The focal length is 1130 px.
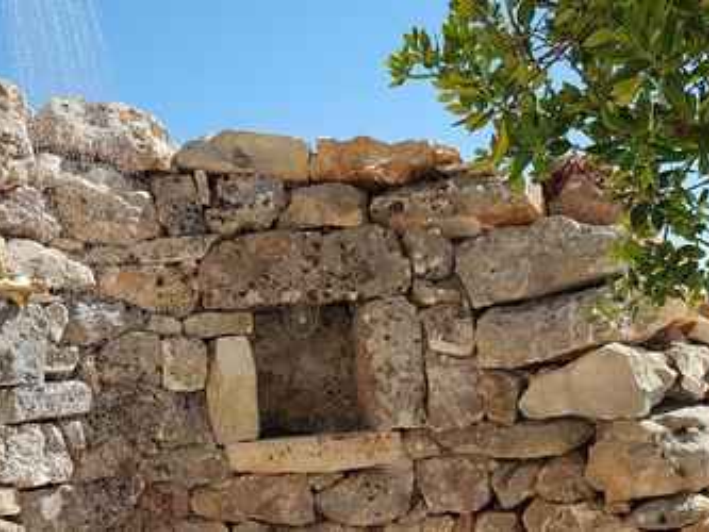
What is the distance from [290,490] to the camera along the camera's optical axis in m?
3.30

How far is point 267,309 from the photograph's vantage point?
3559mm

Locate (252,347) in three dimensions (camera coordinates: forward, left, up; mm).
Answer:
(3523, 320, -256)

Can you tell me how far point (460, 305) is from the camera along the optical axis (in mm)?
3422

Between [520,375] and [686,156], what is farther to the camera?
[520,375]

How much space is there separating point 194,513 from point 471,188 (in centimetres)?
127

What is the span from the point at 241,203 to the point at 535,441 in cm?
109

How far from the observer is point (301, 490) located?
331 centimetres

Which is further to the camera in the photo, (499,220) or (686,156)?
(499,220)

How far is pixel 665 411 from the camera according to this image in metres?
3.34

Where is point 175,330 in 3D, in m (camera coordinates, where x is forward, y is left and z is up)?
(3.34, 0.53, -0.19)

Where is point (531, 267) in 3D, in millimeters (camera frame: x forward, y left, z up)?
(3379, -507, -3)

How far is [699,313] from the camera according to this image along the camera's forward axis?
3707 millimetres

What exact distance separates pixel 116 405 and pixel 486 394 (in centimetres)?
108

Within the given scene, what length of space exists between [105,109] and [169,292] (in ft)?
1.92

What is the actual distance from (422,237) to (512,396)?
54 centimetres

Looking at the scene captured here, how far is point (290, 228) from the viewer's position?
135 inches

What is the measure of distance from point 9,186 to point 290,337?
41.3 inches

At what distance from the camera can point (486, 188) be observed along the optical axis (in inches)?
135

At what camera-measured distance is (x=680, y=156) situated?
1278 mm

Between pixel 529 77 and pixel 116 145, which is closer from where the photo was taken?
pixel 529 77
